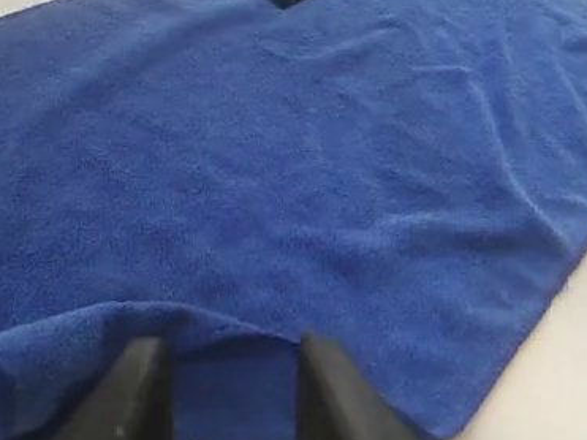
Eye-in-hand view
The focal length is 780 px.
Q1. Along the viewing direction, how far away is the blue towel at pixel (380, 166)? Report lengths in meters. Leave out the unit.
A1. 0.382

Q2. how far left-right is the blue towel at pixel (380, 166) relative to the hand
Report lengths in meters. Leave out the unit. Use signs: + is right.
A2. 0.076

